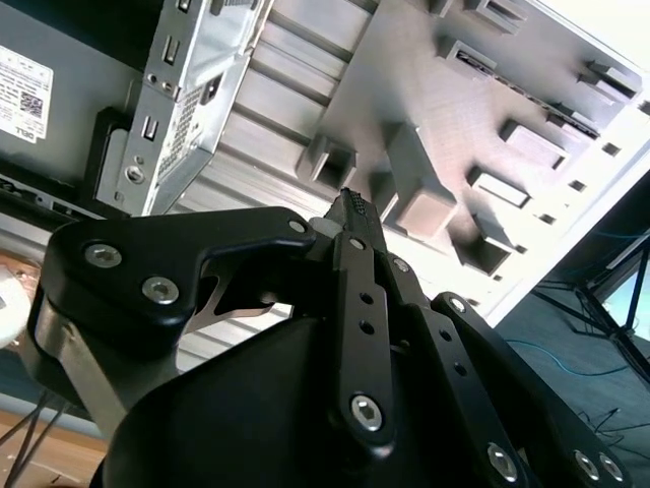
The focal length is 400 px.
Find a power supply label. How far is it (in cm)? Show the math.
Pixel: (25, 80)
Edges: (26, 58), (26, 140)
Apparent span = 140 − 58 = 82 px
Physical span ≈ 4.1 cm
Distance = focal length × physical span / apparent span = 400 × 4.1 / 82 = 20.0 cm
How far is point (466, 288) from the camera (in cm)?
43.8
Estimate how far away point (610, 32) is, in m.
0.30
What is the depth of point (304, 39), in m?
0.32
